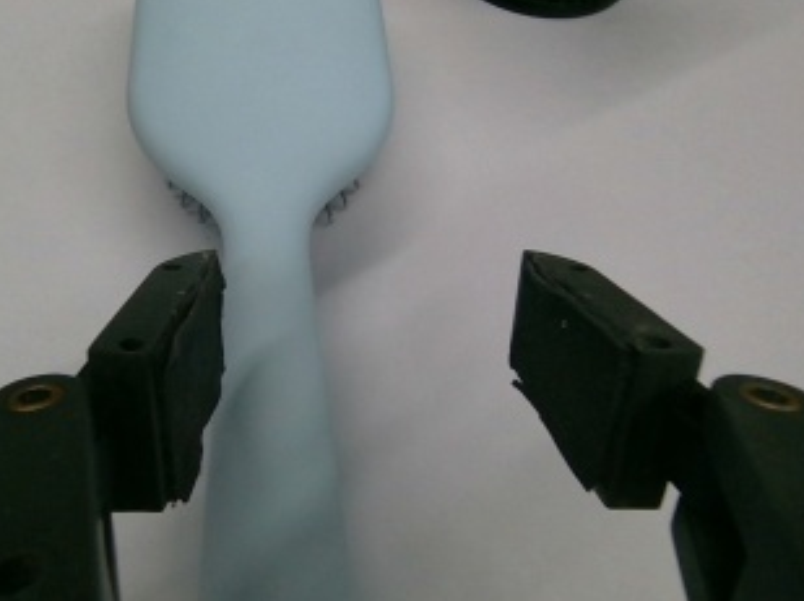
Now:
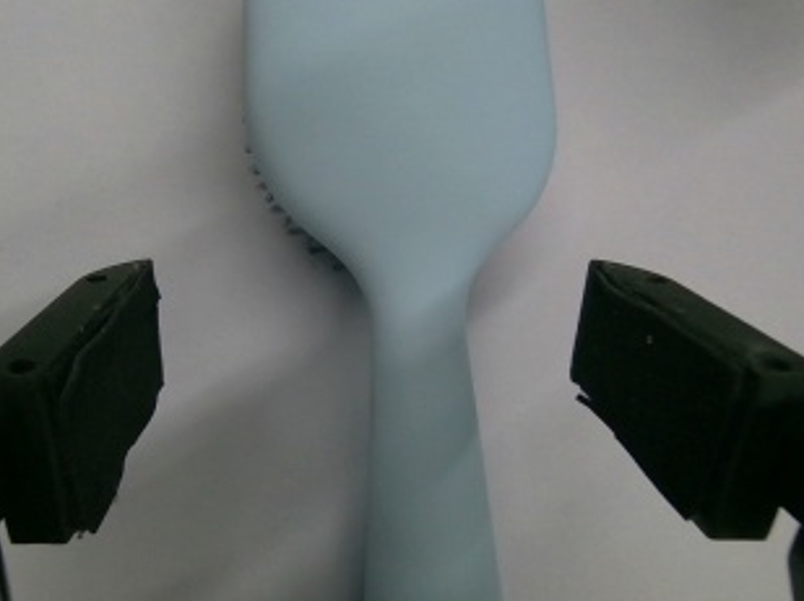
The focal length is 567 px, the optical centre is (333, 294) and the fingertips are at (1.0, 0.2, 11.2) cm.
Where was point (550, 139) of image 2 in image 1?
[387, 103]
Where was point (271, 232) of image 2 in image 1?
[174, 215]
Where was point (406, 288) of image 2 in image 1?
[251, 221]
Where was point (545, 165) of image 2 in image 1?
[382, 122]
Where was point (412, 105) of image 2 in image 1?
[259, 77]
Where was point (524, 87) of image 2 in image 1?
[360, 63]
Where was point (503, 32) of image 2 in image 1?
[340, 24]
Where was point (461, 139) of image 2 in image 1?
[301, 101]
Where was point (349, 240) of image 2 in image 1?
[206, 183]
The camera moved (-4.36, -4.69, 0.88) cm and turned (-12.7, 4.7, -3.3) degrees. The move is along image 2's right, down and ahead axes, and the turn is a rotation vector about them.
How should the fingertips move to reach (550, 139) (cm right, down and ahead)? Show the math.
In image 1: (387, 103)
Lens distortion: small
With the camera's turn undone = (387, 103) rotated by (12.7, -4.7, 3.3) degrees = (359, -47)
Parallax in x = 359 - 550 = -191 px
Pixels from centre = 359 - 333 = 26 px
Depth = (focal length × move right - pixels from centre × move ahead) / parallax = (567 × (-4.36) - 26 × 0.88) / (-191) = (-2472.12 - 22.88) / (-191) = -2495 / (-191) = 13.1 cm
Right of the camera = (x - centre x) × depth / focal length = (550 - 333) × 13.1 / 567 = 5.0 cm
Down from the camera = (y - centre y) × depth / focal length = (139 - 294) × 13.1 / 567 = -3.6 cm
Offset = (right, down, depth) - fingertips = (5.0, -3.6, 13.1) - (1.0, 0.2, 11.2) = (4.0, -3.8, 1.9) cm
Is that point where the fingertips would close? no
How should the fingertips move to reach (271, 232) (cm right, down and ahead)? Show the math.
In image 1: (174, 215)
Lens distortion: small
With the camera's turn undone = (174, 215) rotated by (12.7, -4.7, 3.3) degrees = (120, 65)
Parallax in y = 65 - 232 = -167 px
Pixels from centre = 65 - 294 = -229 px
Depth = (focal length × move down - pixels from centre × move ahead) / parallax = (567 × (-4.69) - (-229) × 0.88) / (-167) = (-2659.23 - (-201.52)) / (-167) = -2457.71 / (-167) = 14.7 cm
Right of the camera = (x - centre x) × depth / focal length = (271 - 333) × 14.7 / 567 = -1.6 cm
Down from the camera = (y - centre y) × depth / focal length = (232 - 294) × 14.7 / 567 = -1.6 cm
Offset = (right, down, depth) - fingertips = (-1.6, -1.6, 14.7) - (1.0, 0.2, 11.2) = (-2.6, -1.8, 3.5) cm
Is that point where the fingertips would close? no
